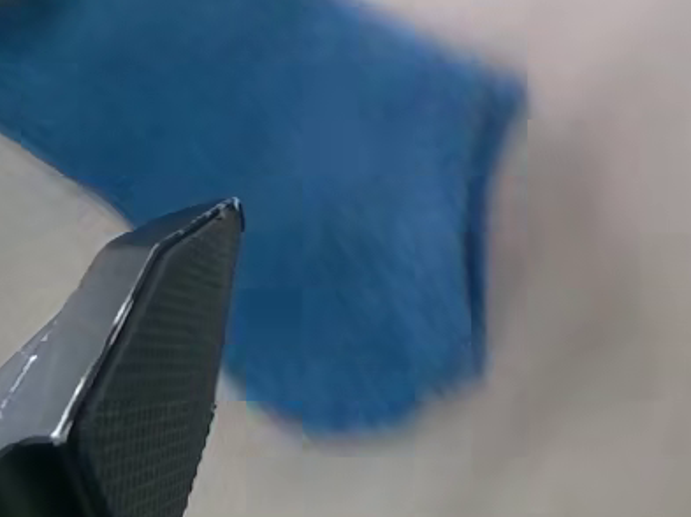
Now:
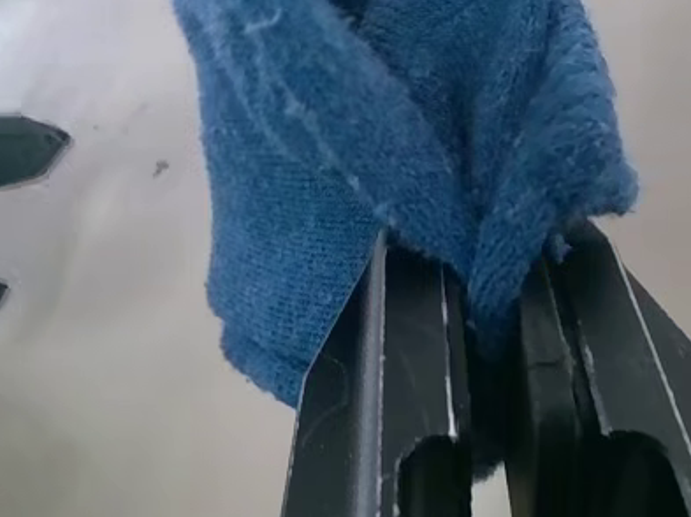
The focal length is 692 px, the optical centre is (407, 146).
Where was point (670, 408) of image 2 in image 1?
on the gripper
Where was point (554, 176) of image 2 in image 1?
moved
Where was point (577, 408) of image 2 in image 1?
on the gripper
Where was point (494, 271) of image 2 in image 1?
moved
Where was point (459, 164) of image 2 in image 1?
moved
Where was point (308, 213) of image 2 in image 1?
moved
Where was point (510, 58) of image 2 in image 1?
moved
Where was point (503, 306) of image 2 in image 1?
moved
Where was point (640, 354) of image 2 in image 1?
on the gripper
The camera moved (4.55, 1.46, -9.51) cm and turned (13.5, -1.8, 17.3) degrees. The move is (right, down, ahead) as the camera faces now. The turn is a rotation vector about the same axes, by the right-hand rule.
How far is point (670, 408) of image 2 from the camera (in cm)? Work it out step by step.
Match in image 1: it moves with the camera, so can't triangulate
Depth ≈ 6.0 cm
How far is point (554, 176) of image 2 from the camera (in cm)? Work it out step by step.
Match in image 1: it moved, so can't triangulate
Depth ≈ 7.0 cm
